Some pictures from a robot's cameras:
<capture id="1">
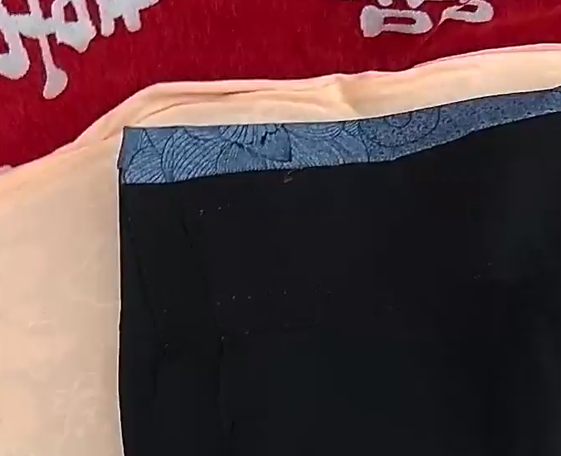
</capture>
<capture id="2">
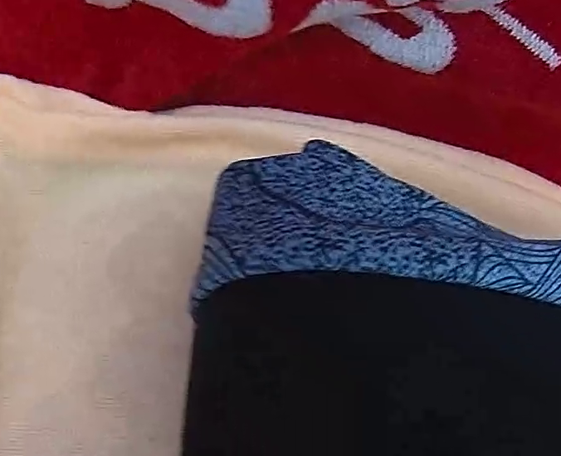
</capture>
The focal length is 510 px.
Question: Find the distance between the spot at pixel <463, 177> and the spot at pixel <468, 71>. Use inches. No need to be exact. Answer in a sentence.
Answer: Between the spot at pixel <463, 177> and the spot at pixel <468, 71>, the distance is 2in.

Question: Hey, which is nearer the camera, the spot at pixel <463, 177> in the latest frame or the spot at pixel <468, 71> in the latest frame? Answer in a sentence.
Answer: Between the spot at pixel <463, 177> in the latest frame and the spot at pixel <468, 71> in the latest frame, the one closer to the camera is the spot at pixel <468, 71> in the latest frame.

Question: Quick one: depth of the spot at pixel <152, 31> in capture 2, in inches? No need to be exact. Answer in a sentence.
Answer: The camera's distance to the spot at pixel <152, 31> in capture 2 comes out to 7in.

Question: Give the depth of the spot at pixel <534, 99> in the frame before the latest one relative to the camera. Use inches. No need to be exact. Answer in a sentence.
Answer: Measured from the camera, the spot at pixel <534, 99> in the frame before the latest one is 18in away.

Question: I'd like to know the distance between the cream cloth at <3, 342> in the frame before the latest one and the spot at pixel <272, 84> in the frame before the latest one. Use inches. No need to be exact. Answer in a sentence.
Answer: The straight-line distance between the cream cloth at <3, 342> in the frame before the latest one and the spot at pixel <272, 84> in the frame before the latest one is 14in.

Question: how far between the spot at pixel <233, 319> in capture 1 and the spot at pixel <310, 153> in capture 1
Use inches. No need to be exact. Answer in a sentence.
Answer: The distance separating the spot at pixel <233, 319> in capture 1 and the spot at pixel <310, 153> in capture 1 is roughly 7in.

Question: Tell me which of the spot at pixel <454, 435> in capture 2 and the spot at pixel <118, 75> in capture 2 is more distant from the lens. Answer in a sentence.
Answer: Of the spot at pixel <454, 435> in capture 2 and the spot at pixel <118, 75> in capture 2, the more distant from the viewpoint is the spot at pixel <118, 75> in capture 2.

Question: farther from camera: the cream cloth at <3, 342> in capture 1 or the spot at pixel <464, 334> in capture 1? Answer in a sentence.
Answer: Looking at the cream cloth at <3, 342> in capture 1 and the spot at pixel <464, 334> in capture 1, the one further back is the cream cloth at <3, 342> in capture 1.

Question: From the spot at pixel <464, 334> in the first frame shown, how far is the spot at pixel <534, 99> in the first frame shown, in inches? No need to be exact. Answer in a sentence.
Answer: The spot at pixel <464, 334> in the first frame shown and the spot at pixel <534, 99> in the first frame shown are 10in apart.

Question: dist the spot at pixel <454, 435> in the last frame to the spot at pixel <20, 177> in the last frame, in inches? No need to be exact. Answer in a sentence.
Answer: The 3D distance between the spot at pixel <454, 435> in the last frame and the spot at pixel <20, 177> in the last frame comes to 7in.

